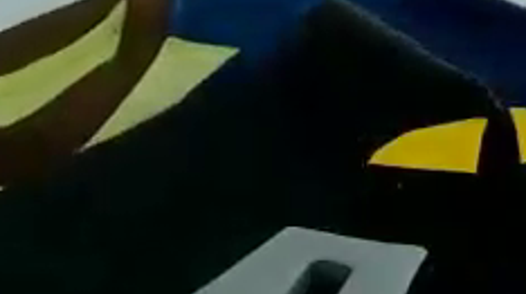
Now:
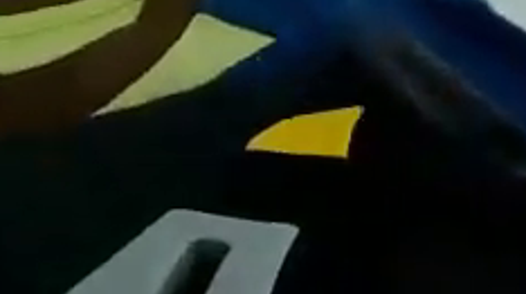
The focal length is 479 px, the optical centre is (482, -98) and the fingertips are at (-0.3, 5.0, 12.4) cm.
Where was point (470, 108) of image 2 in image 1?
[433, 91]
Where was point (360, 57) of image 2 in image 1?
[320, 54]
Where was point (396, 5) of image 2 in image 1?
out of view
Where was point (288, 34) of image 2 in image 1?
[252, 43]
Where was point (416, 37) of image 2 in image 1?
[383, 22]
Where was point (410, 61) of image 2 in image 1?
[369, 51]
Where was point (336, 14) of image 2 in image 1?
[299, 14]
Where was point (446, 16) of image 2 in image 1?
out of view
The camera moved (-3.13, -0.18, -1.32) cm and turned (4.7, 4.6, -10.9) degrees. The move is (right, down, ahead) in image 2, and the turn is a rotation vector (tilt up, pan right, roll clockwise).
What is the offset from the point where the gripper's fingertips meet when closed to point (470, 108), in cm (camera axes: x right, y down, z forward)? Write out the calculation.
Same point in image 1: (433, 91)
Lens distortion: significant, but it mostly cancels in the depth
Corrected for the turn = (433, 91) rotated by (-4.7, -4.6, 10.9) degrees = (351, 124)
Disparity in x = 351 - 470 = -119 px
Pixels from centre = 351 - 482 = -131 px
Depth = (focal length * move right - pixels from centre * move ahead) / disparity = (479 * (-3.13) - (-131) * (-1.32)) / (-119) = (-1499.27 - 172.92) / (-119) = -1672.19 / (-119) = 14.1 cm
Right of the camera ≈ -0.4 cm
Down from the camera ≈ 6.5 cm
From the fingertips = (right, down, depth) - fingertips = (-0.4, 6.5, 14.1) - (-0.3, 5.0, 12.4) = (-0.1, 1.5, 1.7) cm
If I closed now, would that point be between the fingertips? no
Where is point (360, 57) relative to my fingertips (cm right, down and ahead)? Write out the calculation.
Same point in image 1: (320, 54)
Lens distortion: significant, but it mostly cancels in the depth
Corrected for the turn = (320, 54) rotated by (-4.7, -4.6, 10.9) degrees = (239, 65)
Disparity in x = 239 - 360 = -121 px
Pixels from centre = 239 - 482 = -243 px
Depth = (focal length * move right - pixels from centre * move ahead) / disparity = (479 * (-3.13) - (-243) * (-1.32)) / (-121) = (-1499.27 - 320.76) / (-121) = -1820.03 / (-121) = 15.0 cm
Right of the camera ≈ -4.1 cm
Down from the camera ≈ 5.2 cm
From the fingertips = (right, down, depth) - fingertips = (-4.1, 5.2, 15.0) - (-0.3, 5.0, 12.4) = (-3.8, 0.2, 2.6) cm
If I closed now, would that point be between the fingertips? no
